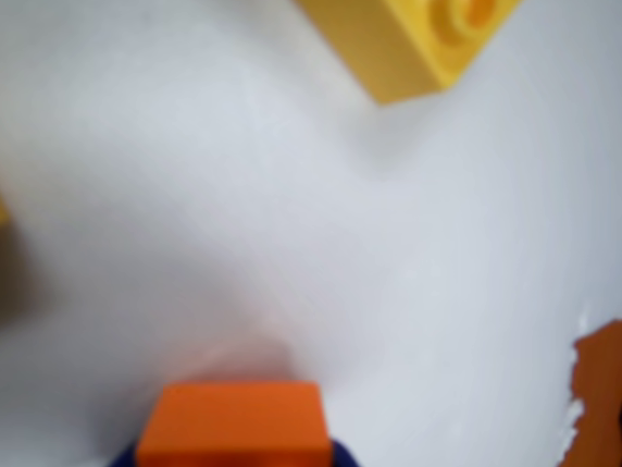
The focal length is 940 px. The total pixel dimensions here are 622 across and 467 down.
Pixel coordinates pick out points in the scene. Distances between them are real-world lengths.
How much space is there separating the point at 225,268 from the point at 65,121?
3.0 cm

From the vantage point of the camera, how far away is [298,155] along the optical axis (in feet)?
0.412

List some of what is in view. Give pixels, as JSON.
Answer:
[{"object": "long yellow brick", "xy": [411, 17]}]

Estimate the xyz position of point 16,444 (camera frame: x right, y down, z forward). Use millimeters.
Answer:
(-36, 26, 117)

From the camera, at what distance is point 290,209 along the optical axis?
0.128 meters

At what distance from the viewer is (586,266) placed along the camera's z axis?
0.563 ft

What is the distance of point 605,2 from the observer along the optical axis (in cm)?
14.8

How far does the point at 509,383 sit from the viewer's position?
0.560ft

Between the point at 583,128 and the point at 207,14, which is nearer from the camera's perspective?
the point at 207,14

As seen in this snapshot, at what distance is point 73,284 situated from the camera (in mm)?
114

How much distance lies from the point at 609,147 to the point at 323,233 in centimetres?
5.9

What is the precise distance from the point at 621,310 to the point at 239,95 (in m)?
0.102

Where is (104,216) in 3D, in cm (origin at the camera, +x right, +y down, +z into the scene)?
(-2.5, -0.2, 11.3)

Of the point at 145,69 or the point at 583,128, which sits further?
the point at 583,128

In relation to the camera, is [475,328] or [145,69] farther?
[475,328]

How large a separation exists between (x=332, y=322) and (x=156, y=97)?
46 millimetres

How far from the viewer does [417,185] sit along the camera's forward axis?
139 millimetres

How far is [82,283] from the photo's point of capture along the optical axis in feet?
0.376
